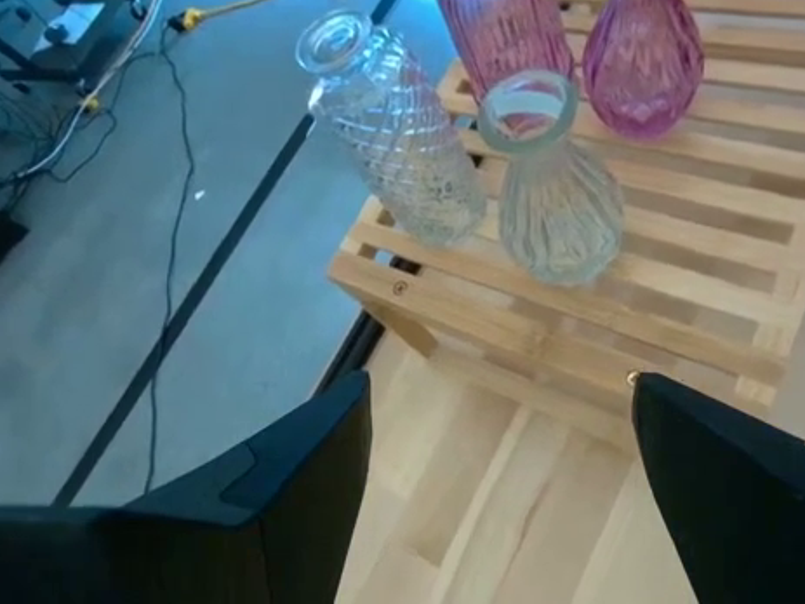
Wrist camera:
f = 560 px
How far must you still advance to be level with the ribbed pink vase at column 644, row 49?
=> ~19.4 centimetres
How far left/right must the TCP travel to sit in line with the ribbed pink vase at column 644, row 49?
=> Right by 8.2 centimetres
